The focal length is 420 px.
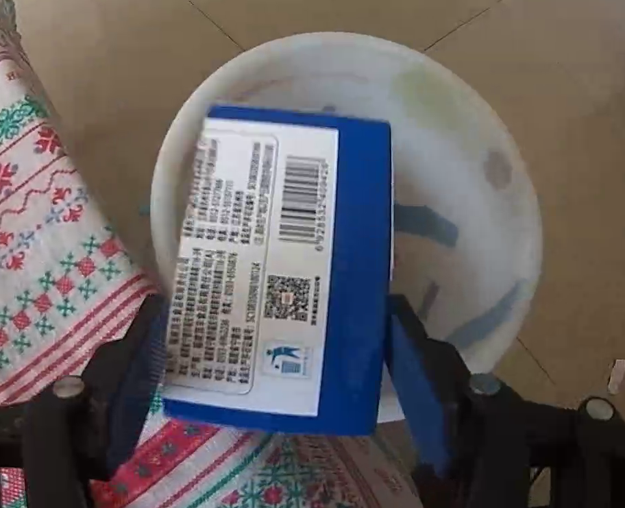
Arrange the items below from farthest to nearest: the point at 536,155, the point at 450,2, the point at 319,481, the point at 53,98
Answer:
the point at 450,2 > the point at 536,155 > the point at 53,98 > the point at 319,481

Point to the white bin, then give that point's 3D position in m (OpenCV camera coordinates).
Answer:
(464,123), at (0.085, -0.069, 0.214)

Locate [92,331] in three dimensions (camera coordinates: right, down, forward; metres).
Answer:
(-0.075, 0.029, 0.131)

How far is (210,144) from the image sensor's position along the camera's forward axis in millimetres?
103

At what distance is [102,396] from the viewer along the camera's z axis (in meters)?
0.07

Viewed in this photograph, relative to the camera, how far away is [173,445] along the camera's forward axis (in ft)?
0.42

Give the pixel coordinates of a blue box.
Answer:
(286, 267)

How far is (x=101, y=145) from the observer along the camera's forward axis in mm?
466

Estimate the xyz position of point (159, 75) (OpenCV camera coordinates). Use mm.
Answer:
(-208, -241, 510)

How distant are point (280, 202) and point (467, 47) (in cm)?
72.4

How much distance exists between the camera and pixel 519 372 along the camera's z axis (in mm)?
512

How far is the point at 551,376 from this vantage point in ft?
1.72

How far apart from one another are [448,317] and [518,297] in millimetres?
59

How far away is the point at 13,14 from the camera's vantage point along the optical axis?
33.1 cm

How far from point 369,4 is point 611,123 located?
0.59 m

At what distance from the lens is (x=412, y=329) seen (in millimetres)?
100

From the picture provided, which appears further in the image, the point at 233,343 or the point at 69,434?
the point at 233,343

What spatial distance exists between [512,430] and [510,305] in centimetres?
12.9

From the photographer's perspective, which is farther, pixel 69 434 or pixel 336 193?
pixel 336 193
